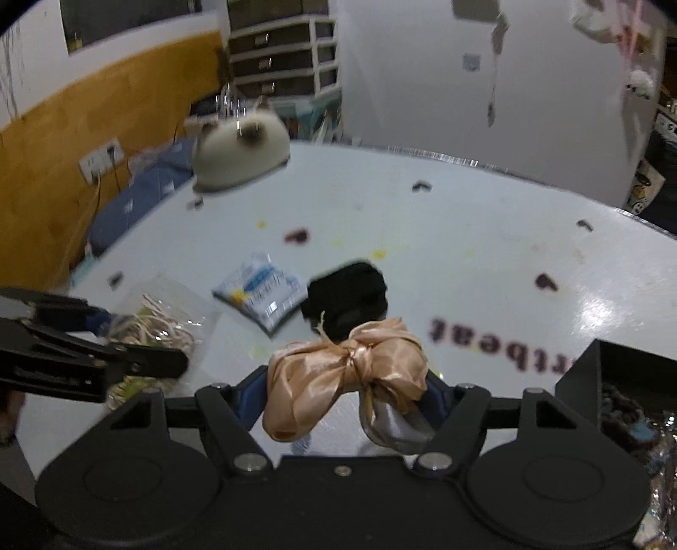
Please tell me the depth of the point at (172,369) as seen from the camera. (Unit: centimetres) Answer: The point at (172,369) sits about 15.0 cm away.
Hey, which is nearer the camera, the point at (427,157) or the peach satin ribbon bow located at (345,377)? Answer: The peach satin ribbon bow located at (345,377) is the nearer one.
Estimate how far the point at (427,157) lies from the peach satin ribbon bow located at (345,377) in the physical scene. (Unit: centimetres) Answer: It comes to 48.7 cm.
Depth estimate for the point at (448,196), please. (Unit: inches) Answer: It's 16.2 in away.
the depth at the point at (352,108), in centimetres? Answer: Estimated at 105.6 cm.
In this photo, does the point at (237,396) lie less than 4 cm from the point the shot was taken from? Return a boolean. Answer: false
